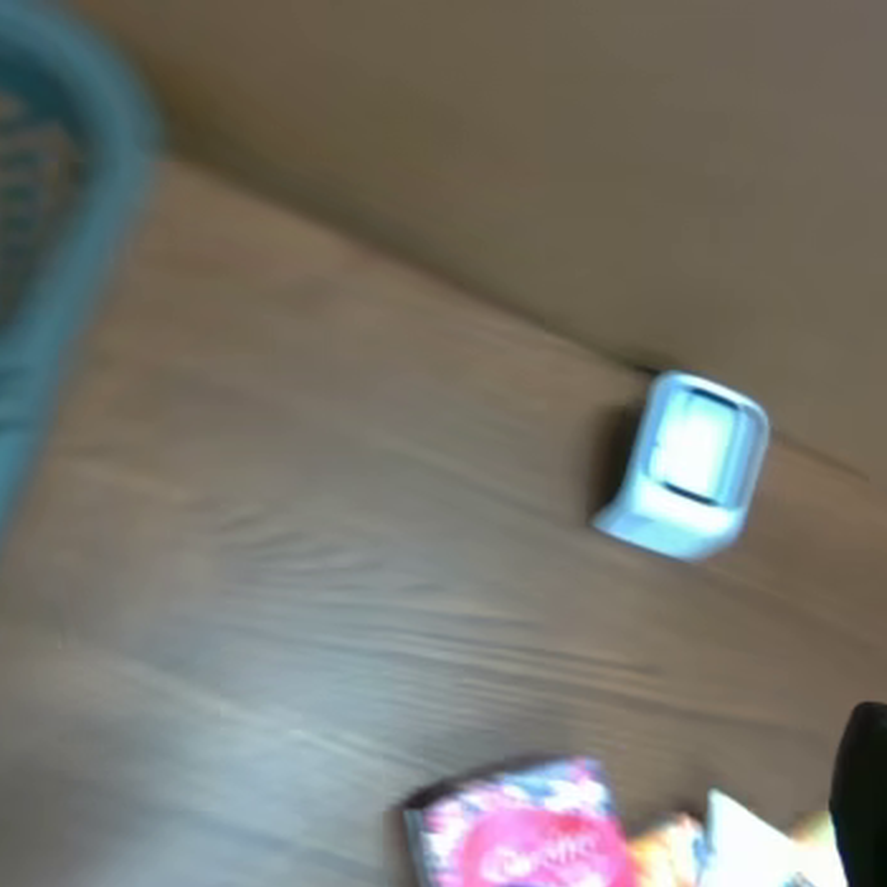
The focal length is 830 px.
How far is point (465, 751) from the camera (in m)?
0.570
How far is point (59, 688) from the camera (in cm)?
50.2
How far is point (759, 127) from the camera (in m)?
0.508
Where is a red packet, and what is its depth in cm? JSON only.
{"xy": [515, 827], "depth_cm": 50.5}
